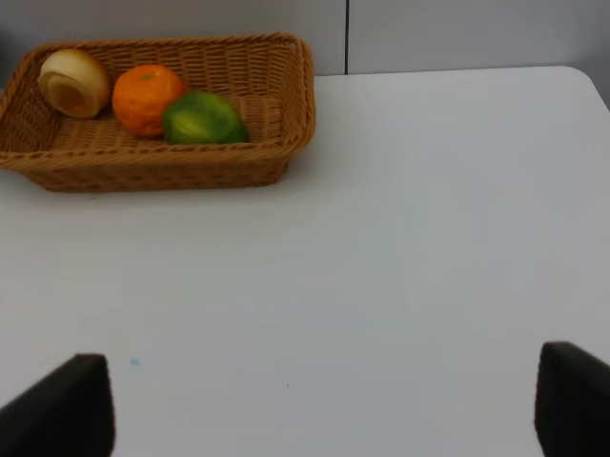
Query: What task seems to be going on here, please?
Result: The robot may be about to pick something from the basket or put something into it, though the photo alone doesn't make this certain.
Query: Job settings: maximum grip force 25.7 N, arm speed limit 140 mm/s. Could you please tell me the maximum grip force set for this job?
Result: 25.7 N
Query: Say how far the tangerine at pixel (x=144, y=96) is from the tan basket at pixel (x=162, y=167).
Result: 92mm
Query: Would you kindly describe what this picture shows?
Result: A brown woven basket holding an orange round item, a green item and a beige item sits on a white surface, with two dark gripper fingertips at the bottom corners.
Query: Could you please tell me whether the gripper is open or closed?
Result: The gripper is open, with its two dark fingers spread wide apart.
